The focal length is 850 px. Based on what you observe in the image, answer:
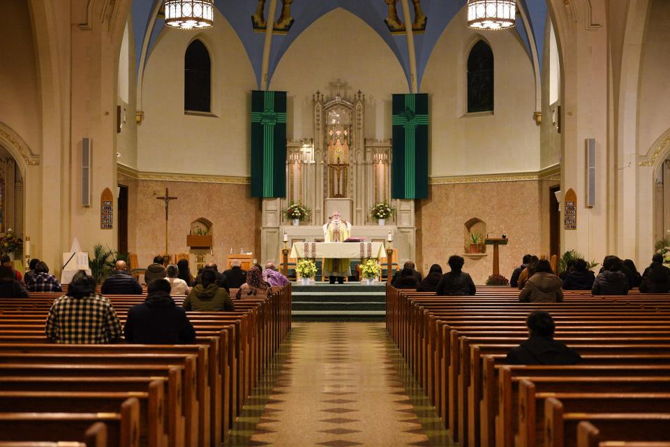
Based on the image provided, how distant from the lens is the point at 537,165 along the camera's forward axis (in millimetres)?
21375

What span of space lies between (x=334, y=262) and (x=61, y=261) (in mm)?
5409

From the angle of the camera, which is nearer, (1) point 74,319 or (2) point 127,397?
(2) point 127,397

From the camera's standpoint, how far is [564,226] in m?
15.3

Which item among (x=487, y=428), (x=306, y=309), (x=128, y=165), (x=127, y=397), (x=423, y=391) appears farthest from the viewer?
(x=128, y=165)

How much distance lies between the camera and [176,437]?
13.0 ft

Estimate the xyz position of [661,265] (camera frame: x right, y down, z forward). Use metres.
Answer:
(4.11, 0.52, 10.73)

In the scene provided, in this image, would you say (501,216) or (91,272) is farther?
(501,216)

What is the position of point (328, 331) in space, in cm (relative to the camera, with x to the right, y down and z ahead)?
(-10, 162, 1281)

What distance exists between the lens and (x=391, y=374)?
8.66 metres

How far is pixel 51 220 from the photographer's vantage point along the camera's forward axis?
1536cm

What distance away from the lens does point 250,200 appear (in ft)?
74.8

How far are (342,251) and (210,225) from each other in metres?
6.13

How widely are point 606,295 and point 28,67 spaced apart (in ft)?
36.6

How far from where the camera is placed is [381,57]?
23375 millimetres

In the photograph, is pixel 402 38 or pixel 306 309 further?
pixel 402 38

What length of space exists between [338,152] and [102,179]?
8217 millimetres

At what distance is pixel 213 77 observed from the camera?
74.1ft

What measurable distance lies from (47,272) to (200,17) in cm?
539

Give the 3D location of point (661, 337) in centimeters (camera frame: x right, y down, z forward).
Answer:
(221, 77, 578)

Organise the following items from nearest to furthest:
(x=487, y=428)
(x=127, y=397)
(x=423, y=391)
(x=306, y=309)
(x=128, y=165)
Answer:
(x=127, y=397)
(x=487, y=428)
(x=423, y=391)
(x=306, y=309)
(x=128, y=165)

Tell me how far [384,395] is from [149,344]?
260 cm

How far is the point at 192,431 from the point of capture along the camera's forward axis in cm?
452
